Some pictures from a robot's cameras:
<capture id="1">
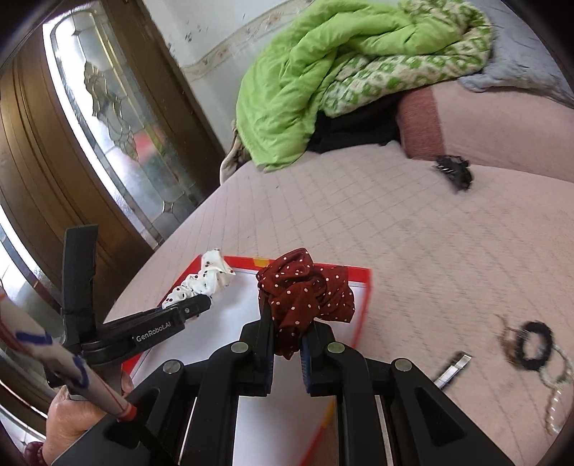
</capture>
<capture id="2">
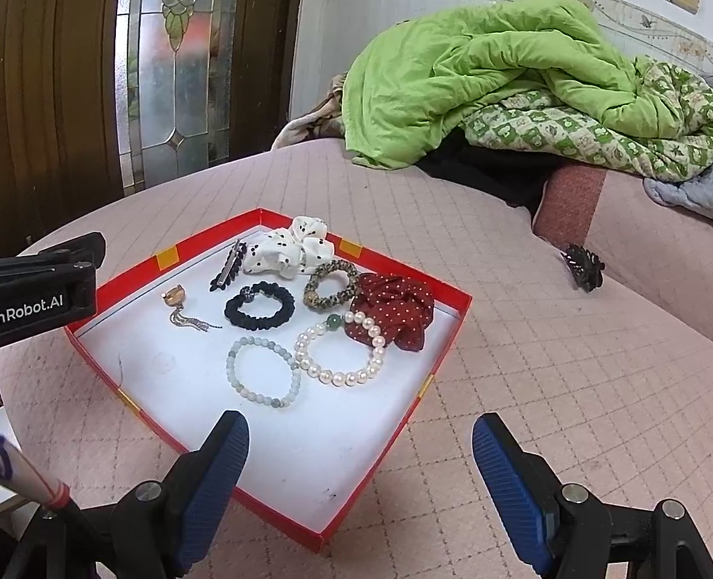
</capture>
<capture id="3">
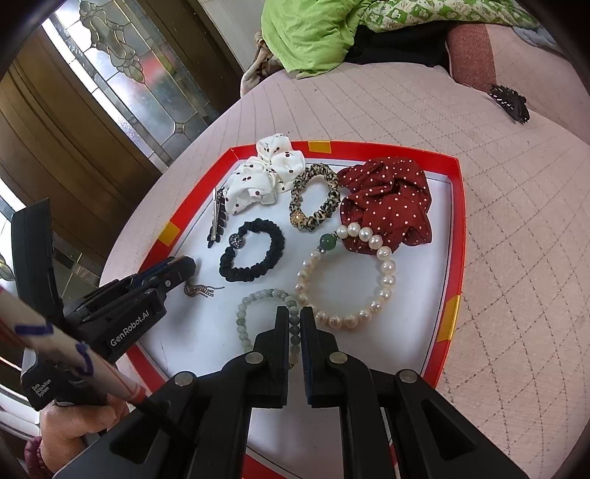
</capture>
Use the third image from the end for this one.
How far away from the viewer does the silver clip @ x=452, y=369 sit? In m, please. roughly 0.124 metres
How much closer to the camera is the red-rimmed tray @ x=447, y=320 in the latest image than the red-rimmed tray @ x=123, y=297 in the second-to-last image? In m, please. 0.195 metres
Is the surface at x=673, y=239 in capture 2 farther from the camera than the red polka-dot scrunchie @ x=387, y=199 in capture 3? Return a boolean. true
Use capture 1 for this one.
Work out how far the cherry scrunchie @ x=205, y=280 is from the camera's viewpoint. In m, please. roughly 0.224 metres
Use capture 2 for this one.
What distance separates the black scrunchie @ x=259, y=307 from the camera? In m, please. roughly 0.313 metres
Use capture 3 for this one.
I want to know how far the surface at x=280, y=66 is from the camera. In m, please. roughly 0.499 metres
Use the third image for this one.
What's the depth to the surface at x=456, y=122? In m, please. roughly 0.202 metres
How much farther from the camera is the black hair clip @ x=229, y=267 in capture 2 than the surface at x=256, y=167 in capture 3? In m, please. 0.123 metres
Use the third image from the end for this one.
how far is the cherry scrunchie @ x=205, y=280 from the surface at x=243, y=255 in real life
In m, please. roughly 0.132 metres
